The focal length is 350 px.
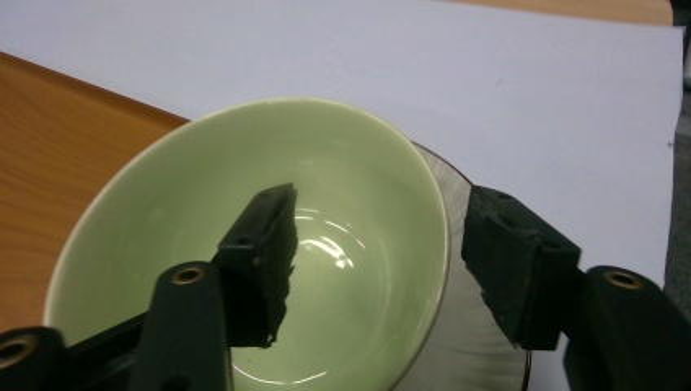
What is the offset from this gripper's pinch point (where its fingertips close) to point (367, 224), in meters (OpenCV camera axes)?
(0.002, 0.004, 0.047)

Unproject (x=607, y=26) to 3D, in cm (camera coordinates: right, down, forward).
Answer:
(19.6, -12.7, 26.2)

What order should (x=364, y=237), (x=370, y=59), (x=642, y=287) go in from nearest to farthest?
1. (x=642, y=287)
2. (x=364, y=237)
3. (x=370, y=59)

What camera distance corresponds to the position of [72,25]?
1.305ft

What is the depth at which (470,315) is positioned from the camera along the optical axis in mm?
145

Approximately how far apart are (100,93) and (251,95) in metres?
0.130

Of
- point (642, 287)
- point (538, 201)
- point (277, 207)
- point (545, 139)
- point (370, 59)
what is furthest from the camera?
point (370, 59)

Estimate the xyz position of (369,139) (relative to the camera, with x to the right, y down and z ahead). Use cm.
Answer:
(1.0, -2.2, 13.9)

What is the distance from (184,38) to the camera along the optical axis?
0.343 meters

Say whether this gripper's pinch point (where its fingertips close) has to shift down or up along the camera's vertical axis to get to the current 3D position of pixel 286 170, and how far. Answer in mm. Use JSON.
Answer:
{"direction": "up", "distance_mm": 20}

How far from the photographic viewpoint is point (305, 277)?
0.164 m

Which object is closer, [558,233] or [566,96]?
[558,233]

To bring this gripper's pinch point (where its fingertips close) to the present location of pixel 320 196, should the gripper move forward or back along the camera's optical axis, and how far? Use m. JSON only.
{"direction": "forward", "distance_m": 0.053}

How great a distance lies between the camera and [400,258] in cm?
14.4

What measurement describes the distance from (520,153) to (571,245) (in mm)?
149

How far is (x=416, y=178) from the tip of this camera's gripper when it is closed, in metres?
0.024

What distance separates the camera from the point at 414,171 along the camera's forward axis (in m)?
0.124

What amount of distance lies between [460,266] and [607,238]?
0.073 metres

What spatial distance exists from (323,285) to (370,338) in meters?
0.031

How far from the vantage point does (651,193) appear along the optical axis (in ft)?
0.578

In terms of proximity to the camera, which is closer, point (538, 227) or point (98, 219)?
point (538, 227)

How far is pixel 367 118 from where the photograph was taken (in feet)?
0.445

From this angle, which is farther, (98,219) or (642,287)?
(98,219)

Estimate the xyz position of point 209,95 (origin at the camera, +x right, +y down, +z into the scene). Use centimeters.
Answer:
(-10.6, -8.0, 27.9)

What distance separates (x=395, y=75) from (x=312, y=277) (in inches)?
6.63

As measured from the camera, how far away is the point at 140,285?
0.129m
